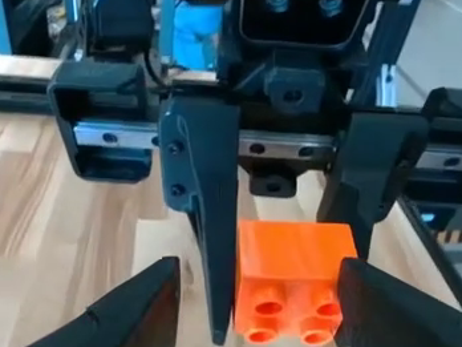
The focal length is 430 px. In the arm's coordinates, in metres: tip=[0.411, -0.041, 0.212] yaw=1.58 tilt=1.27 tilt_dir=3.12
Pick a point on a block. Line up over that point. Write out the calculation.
Block: pixel (292, 281)
Going straight down, the gripper lands at: (263, 302)
Offset right in the picture ≈ 0.008 m
Offset up in the picture ≈ 0.005 m
Picture right, in the arm's axes = (cos(yaw), sin(yaw)) = (cos(1.58), sin(1.58)) = (-0.009, 1.000)
Picture up, in the arm's axes = (-sin(yaw), cos(yaw)) = (-1.000, -0.009)
Move = offset right * picture right + offset up * picture up = 0.008 * (-0.009, 1.000) + 0.005 * (-1.000, -0.009) = (-0.005, 0.008) m
Goal = tip + move = (0.411, -0.041) + (-0.005, 0.008) = (0.406, -0.033) m
Length of the move = sqrt((-0.005)^2 + 0.008^2) = 0.009 m
Lined up to begin with (within 0.02 m)? 0.009 < 0.02, so yes
